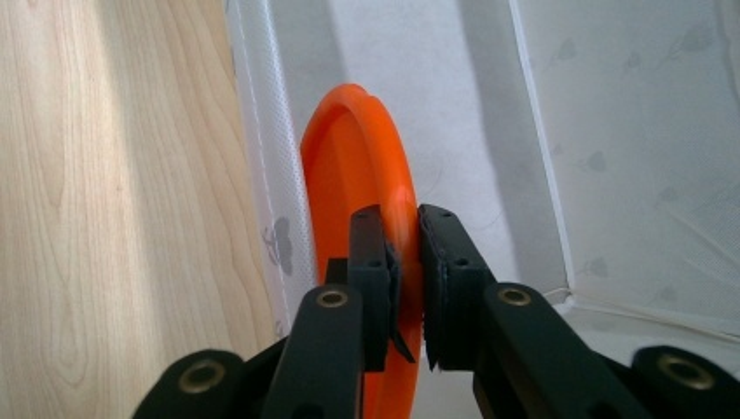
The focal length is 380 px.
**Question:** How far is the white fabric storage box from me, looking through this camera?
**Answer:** 0.327 m

